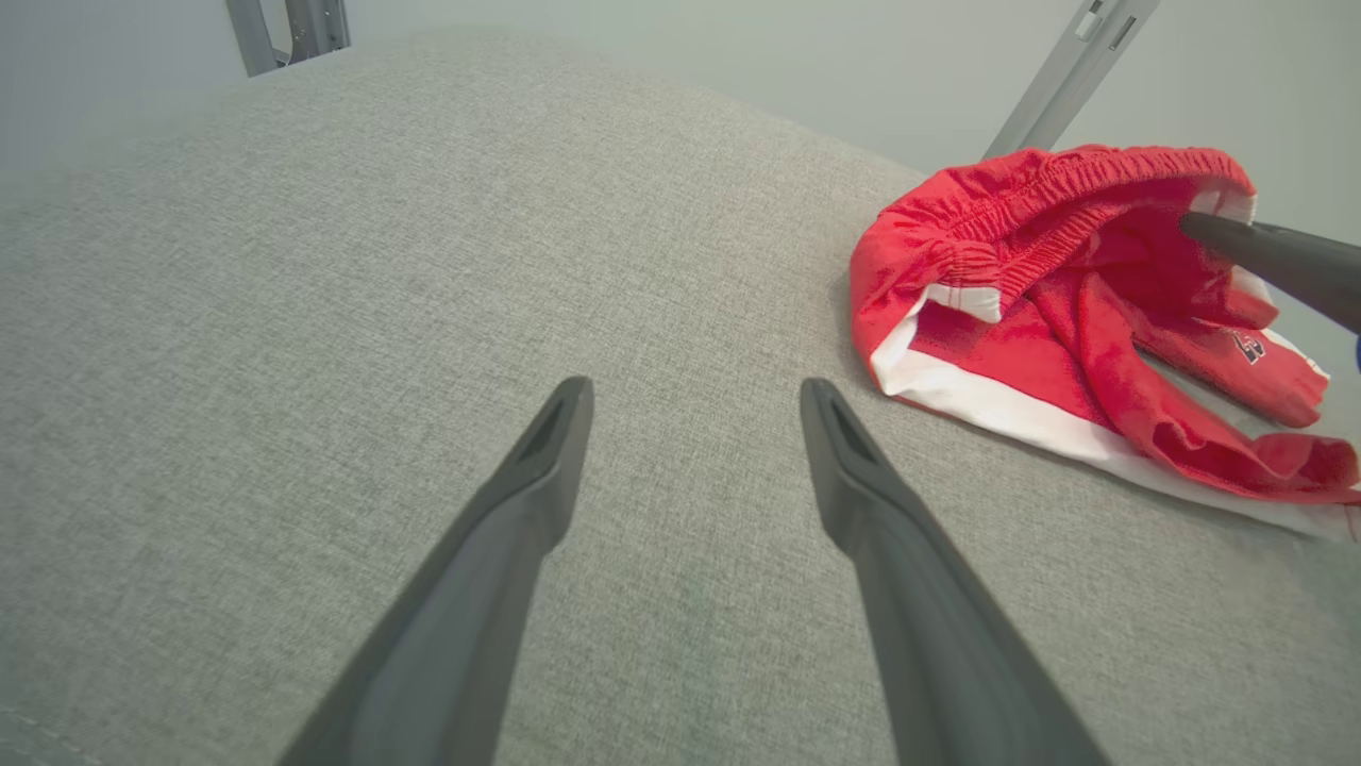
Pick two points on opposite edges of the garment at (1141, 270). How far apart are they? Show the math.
Actual size ≈ 12.8 cm
Opposite edges: (1087, 464), (1176, 149)
Apparent size = √((1176 − 1087)² + (464 − 149)²) = 327 px
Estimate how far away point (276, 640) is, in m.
0.113
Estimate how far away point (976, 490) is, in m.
0.181
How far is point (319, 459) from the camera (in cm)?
13.8
